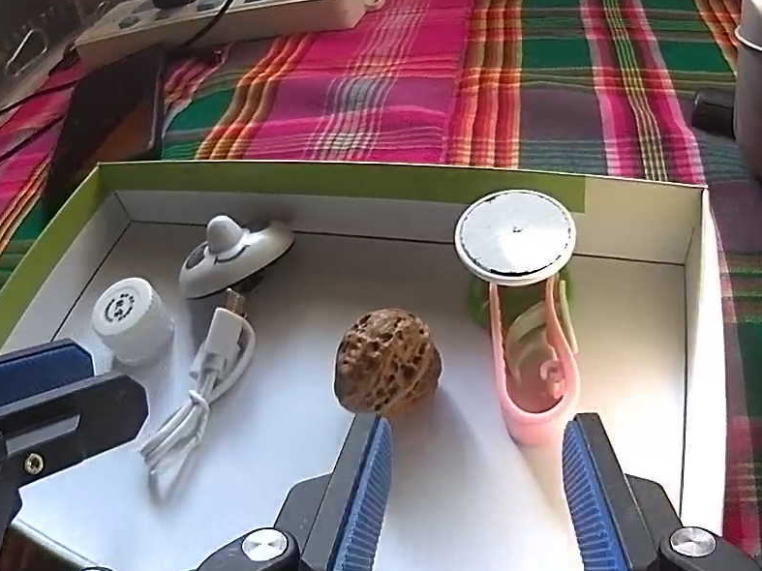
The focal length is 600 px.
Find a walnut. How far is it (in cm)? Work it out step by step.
Pixel: (386, 358)
Endpoints: (336, 354), (439, 369)
Span in pixels = sqrt((439 - 336)**2 + (369 - 354)**2) = 104 px
Actual span ~ 2.8 cm
Distance = focal length * actual span / span in pixels = 600 * 2.8 / 104 = 16.2 cm
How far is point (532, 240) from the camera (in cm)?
16.4
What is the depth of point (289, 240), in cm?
20.1
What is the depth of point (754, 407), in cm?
15.8
